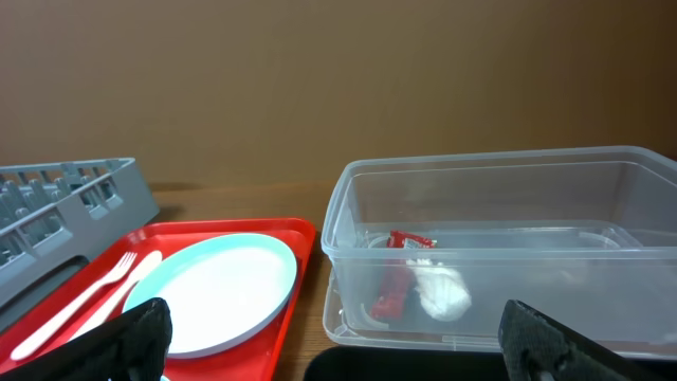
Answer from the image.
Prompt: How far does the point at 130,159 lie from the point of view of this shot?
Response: ~56.2 centimetres.

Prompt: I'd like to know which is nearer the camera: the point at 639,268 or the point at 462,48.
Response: The point at 639,268.

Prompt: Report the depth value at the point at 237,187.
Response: ~65.5 centimetres.

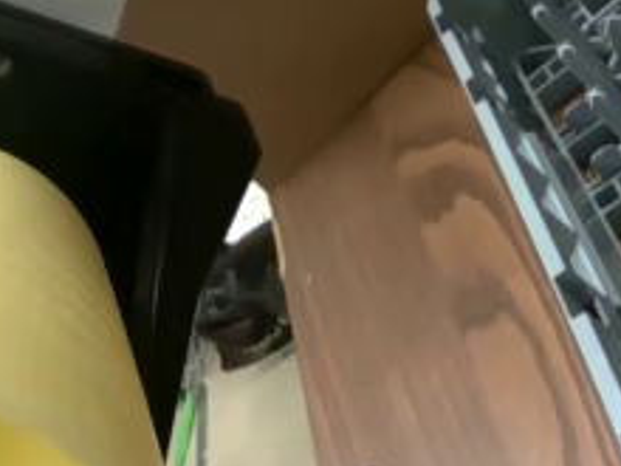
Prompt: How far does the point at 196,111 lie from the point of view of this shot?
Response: ~17.5 centimetres.

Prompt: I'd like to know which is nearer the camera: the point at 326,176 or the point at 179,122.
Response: The point at 179,122.

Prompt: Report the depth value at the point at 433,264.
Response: ~69.6 centimetres.

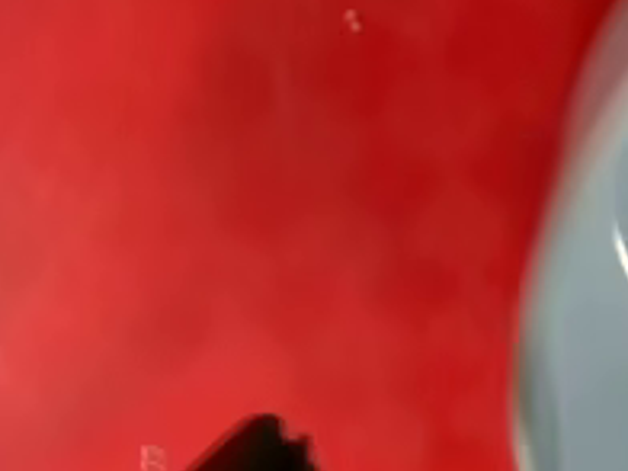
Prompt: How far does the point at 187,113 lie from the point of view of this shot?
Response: ~14.2 centimetres.

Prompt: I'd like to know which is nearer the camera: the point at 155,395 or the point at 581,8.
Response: The point at 581,8.

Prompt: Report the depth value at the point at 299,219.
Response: ~14.9 centimetres.

